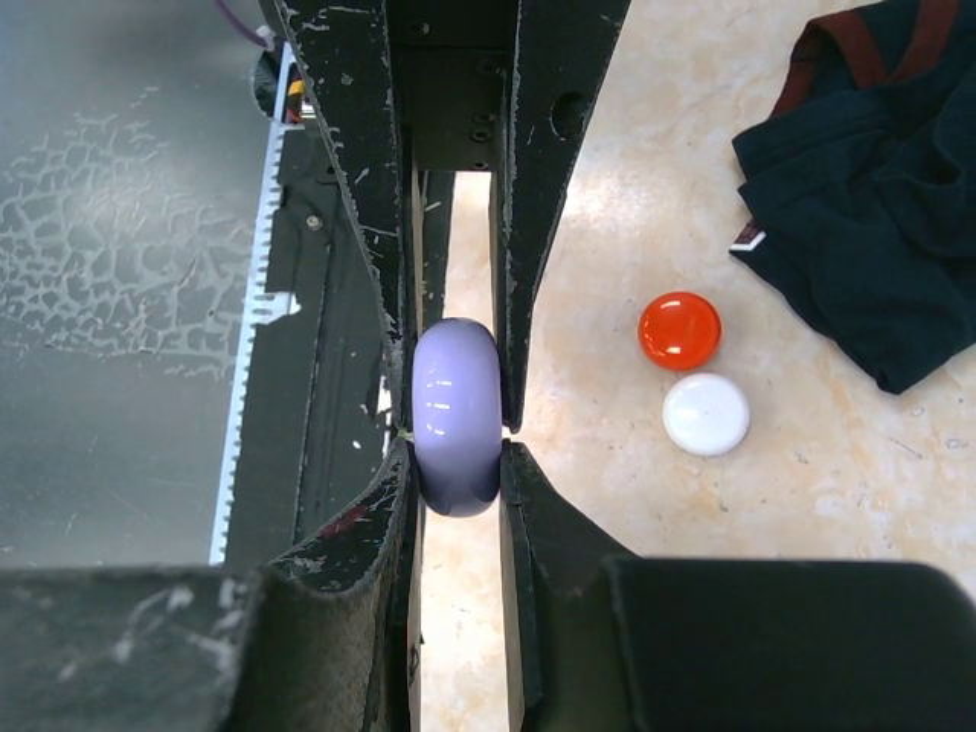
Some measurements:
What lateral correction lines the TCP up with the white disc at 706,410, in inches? 5.2 in to the right.
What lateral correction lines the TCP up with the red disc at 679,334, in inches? 4.7 in to the right.
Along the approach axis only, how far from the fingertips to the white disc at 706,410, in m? Around 0.125 m.
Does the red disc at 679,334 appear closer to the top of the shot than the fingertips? Yes.
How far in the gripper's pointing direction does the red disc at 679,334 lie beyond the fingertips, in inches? Around 6.6 in.
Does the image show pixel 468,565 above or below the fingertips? Below.
